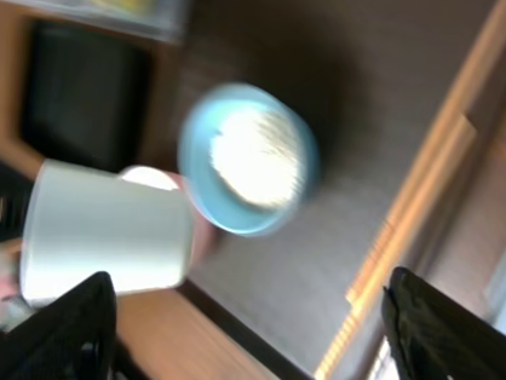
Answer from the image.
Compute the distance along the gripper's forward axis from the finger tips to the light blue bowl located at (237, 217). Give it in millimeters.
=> Around 218 millimeters
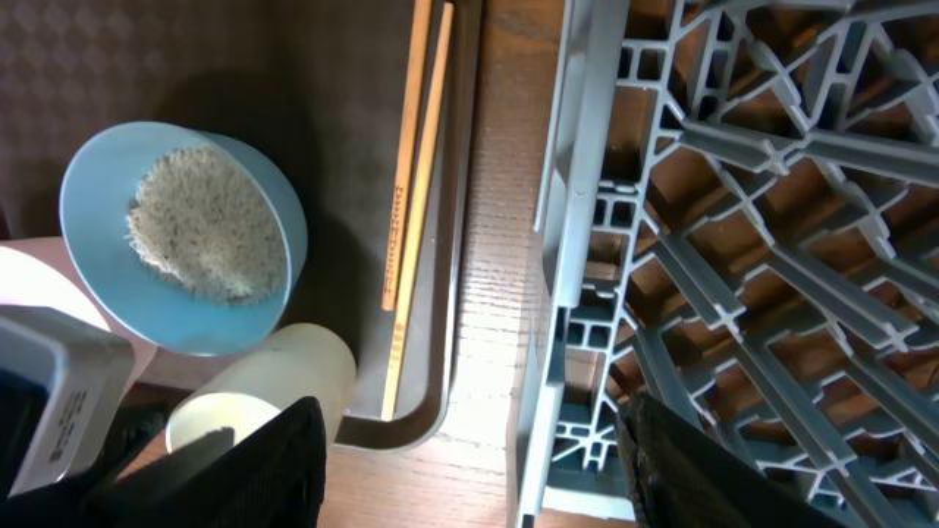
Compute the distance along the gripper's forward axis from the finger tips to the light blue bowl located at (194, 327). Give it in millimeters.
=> Around 151 millimeters
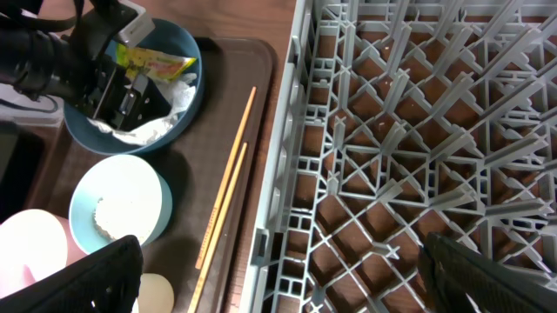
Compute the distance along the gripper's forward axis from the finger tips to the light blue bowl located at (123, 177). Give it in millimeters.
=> Around 247 millimeters
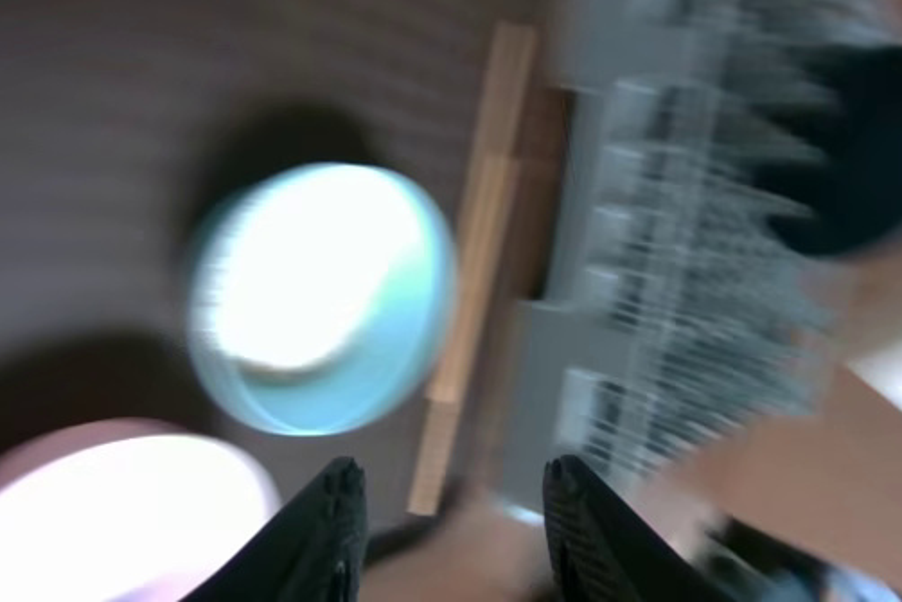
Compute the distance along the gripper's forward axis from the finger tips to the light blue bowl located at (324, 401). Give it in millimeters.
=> Around 155 millimeters
